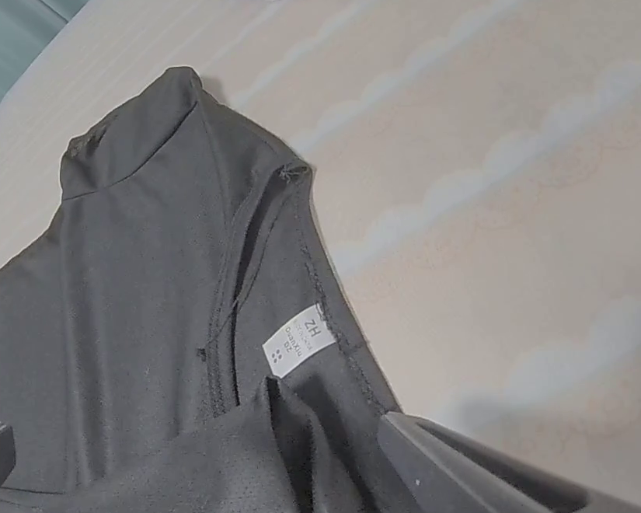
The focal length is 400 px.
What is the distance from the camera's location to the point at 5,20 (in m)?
1.169

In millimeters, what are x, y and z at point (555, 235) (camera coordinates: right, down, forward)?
(85, -6, 143)

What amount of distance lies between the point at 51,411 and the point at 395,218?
244 millimetres

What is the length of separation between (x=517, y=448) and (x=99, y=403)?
0.207m

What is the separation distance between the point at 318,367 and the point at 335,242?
0.186 ft

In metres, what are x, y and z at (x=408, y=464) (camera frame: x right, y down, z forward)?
(0.022, 0.047, 0.091)

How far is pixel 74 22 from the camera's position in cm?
95.6

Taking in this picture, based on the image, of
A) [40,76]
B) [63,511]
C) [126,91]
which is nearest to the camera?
[63,511]

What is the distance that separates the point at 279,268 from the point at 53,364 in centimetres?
19.0

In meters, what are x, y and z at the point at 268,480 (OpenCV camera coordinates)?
(-0.014, 0.077, 0.131)

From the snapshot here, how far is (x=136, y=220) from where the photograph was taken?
0.859ft

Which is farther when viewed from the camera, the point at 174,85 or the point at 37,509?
the point at 174,85

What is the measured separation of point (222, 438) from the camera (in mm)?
150

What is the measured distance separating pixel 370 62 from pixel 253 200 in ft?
0.348

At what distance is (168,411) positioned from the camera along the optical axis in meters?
0.181

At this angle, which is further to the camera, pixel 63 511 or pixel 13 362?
pixel 13 362

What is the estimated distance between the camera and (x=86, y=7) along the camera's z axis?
3.153 ft

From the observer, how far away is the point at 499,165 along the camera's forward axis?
163 millimetres

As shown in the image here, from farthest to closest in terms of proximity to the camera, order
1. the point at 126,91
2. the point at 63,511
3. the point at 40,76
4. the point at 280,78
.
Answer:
the point at 40,76 > the point at 126,91 > the point at 280,78 > the point at 63,511

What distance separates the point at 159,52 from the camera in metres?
0.393

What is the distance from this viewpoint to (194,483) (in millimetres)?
146

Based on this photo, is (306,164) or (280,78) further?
(280,78)

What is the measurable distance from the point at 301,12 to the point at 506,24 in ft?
0.511
